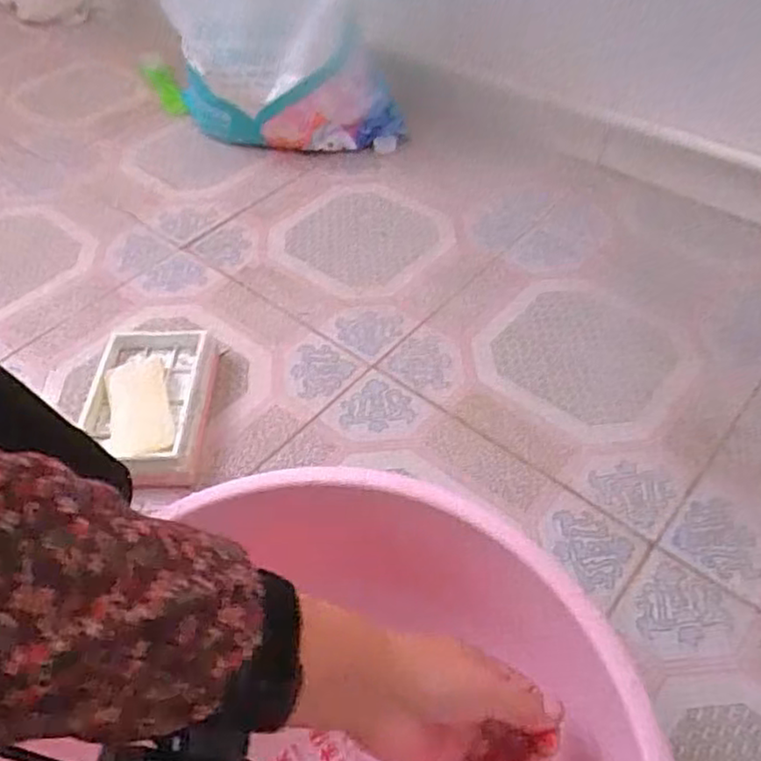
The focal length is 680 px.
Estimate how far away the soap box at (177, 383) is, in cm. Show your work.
Edges: (79, 426), (212, 340)
Real size ≈ 14.7 cm
Size in the image = sqrt((212 - 79)^2 + (426 - 340)^2) = 158 px
Distance = focal length * real size / size in the image = 680 * 14.7 / 158 = 63.3 cm
